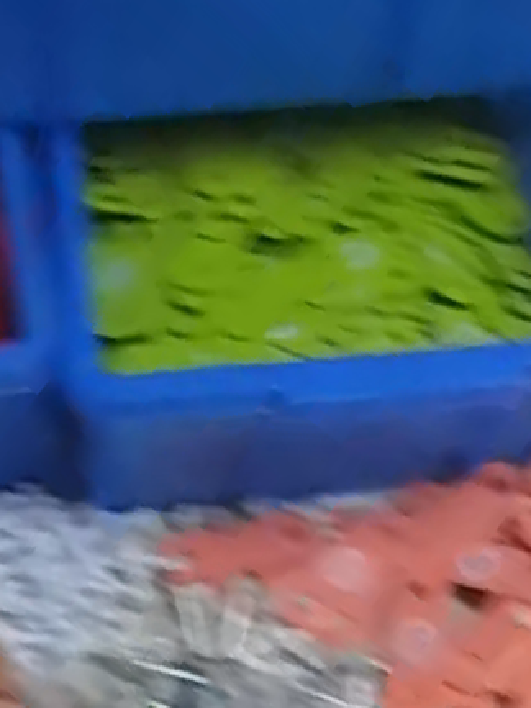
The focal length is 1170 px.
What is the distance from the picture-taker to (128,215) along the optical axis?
0.550 m

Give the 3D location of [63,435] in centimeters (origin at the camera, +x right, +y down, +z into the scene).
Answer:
(-7.9, 3.2, 45.3)

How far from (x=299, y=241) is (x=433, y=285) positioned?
67 mm

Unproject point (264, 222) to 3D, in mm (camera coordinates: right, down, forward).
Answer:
(0, -62, 547)

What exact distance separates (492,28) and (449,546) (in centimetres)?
22.2

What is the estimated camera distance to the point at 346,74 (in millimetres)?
507

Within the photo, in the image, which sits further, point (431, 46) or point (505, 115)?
point (505, 115)

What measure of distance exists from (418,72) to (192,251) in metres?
0.128

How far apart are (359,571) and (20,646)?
0.455 feet

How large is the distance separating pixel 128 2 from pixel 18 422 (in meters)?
0.169

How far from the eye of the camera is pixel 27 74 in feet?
1.619

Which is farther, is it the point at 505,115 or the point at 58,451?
the point at 505,115

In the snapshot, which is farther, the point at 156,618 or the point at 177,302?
the point at 177,302

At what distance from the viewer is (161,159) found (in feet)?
1.837

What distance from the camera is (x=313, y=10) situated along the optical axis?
475mm

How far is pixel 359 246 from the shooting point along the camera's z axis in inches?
21.87

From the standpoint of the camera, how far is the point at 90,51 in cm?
47.5

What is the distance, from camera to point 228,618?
0.459m

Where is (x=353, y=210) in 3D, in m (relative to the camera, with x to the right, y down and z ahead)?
(0.042, -0.069, 0.563)

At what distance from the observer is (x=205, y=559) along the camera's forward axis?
1.581ft

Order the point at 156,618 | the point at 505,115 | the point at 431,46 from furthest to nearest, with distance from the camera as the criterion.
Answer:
the point at 505,115, the point at 431,46, the point at 156,618

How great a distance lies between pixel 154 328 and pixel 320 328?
77 mm

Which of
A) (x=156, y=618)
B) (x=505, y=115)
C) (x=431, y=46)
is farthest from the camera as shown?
(x=505, y=115)
